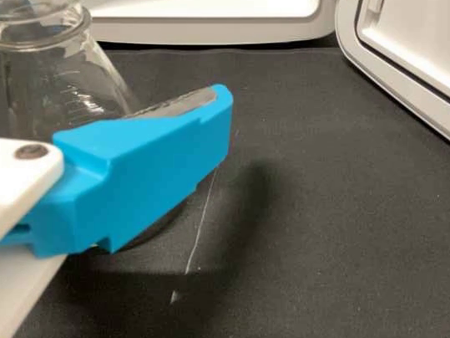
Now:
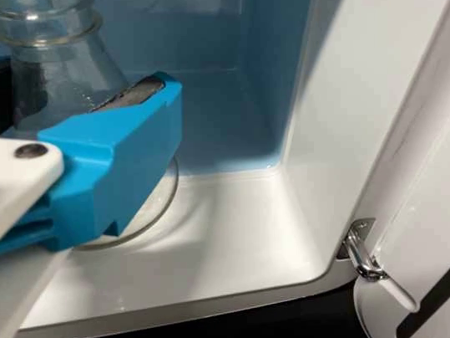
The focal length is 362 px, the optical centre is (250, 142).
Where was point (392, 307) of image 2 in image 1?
[352, 4]
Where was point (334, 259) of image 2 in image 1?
out of view
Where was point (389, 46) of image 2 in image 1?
out of view
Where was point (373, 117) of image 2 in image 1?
out of view
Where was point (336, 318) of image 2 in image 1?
[326, 52]
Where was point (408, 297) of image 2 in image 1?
out of view
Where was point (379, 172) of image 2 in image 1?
out of view
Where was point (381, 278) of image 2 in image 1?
out of view
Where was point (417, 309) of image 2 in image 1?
out of view
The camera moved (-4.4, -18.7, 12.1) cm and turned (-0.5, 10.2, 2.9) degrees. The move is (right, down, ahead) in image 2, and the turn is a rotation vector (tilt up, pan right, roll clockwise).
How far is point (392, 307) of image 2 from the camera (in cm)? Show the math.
Match in image 1: (352, 4)
Lens distortion: small
Corrected for the turn = (352, 4) rotated by (0.5, -10.2, -2.9) degrees = (278, 2)
Shift in y = 2 - 307 = -305 px
Pixels from centre = 2 - 142 = -140 px
Depth = (focal length · move down - pixels from centre · move ahead) / shift = (362 · (-18.7) - (-140) · 12.1) / (-305) = (-6769.4 - (-1694)) / (-305) = -5075.4 / (-305) = 16.6 cm
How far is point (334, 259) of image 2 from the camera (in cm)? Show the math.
Match in image 1: out of view, so can't triangulate
Estimated depth ≈ 18.9 cm
